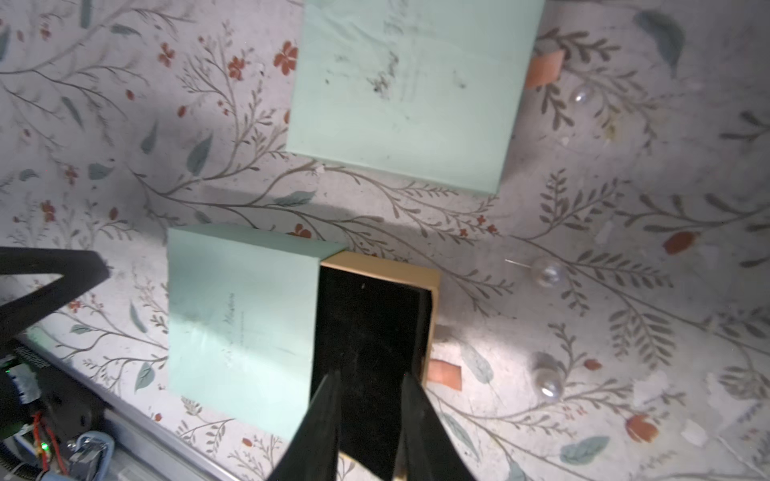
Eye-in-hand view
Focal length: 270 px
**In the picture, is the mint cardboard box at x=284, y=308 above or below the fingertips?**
In the picture, the mint cardboard box at x=284, y=308 is above the fingertips.

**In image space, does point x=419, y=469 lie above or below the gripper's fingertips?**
Point x=419, y=469 appears below the gripper's fingertips in the photo.

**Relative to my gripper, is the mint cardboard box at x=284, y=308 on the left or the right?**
Easy: left.

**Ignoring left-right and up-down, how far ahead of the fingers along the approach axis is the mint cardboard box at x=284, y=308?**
Around 1.5 in to go.

